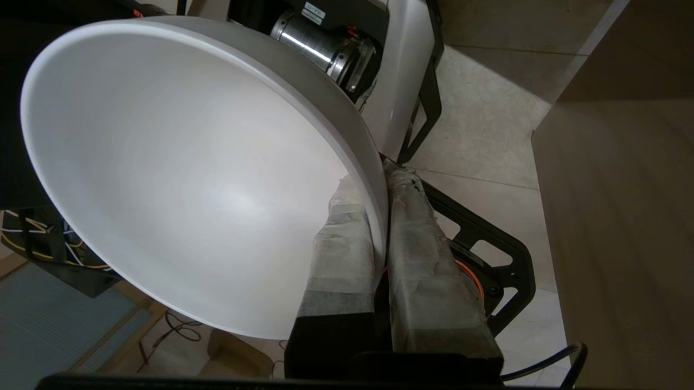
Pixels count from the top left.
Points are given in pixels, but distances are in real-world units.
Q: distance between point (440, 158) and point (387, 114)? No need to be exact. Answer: 34 cm
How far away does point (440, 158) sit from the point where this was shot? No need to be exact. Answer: 97 cm
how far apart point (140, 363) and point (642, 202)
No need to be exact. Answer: 266 cm
